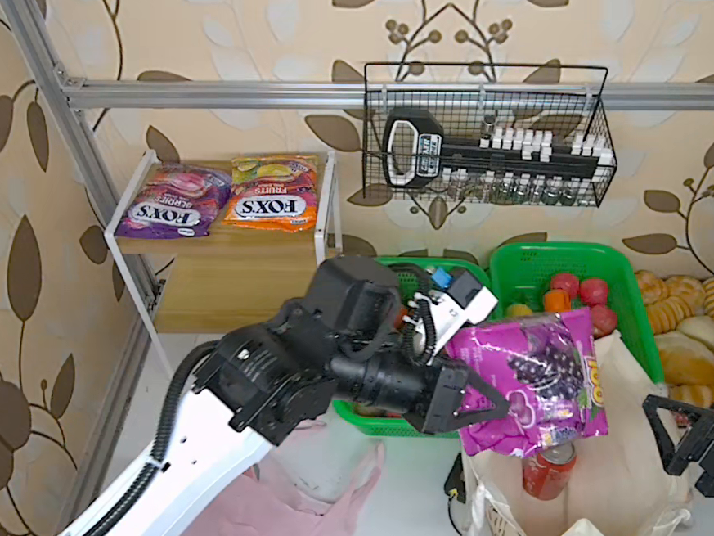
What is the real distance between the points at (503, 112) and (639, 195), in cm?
32.4
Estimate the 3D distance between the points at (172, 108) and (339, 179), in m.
0.326
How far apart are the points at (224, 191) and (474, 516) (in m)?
0.568
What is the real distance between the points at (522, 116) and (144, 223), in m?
0.590
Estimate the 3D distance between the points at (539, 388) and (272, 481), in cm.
52.7
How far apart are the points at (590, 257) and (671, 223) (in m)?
0.158
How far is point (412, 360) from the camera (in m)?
0.519
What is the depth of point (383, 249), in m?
1.177
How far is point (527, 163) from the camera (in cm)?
83.4
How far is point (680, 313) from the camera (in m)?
1.124
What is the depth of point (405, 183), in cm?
88.7
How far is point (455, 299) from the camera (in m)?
0.531
